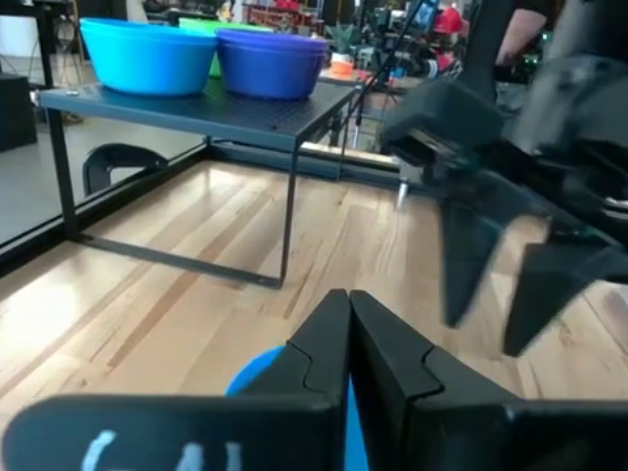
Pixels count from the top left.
Checking the purple bowl at (274, 73) against the perforated black metal stand at (267, 124), the farther from the camera turns out to be the purple bowl.
The actual length of the purple bowl at (274, 73) is close to 0.098m.
The physical width of the purple bowl at (274, 73) comes out to 0.044m.
